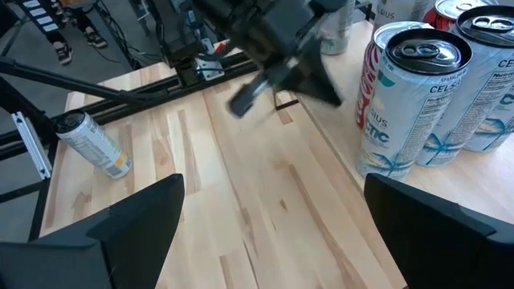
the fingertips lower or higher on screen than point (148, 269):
Higher.
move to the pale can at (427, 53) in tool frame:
11.0 cm right; 5.1 cm up; 9.7 cm forward.
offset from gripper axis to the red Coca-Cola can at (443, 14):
17.7 cm right; 8.5 cm up.
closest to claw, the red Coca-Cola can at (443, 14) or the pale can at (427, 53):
The pale can.
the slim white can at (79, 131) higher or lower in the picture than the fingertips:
Higher.
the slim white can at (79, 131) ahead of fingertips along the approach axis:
31.1 cm.
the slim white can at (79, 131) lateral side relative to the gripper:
Left.
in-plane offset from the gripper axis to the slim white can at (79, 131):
30.3 cm left; 7.7 cm down.
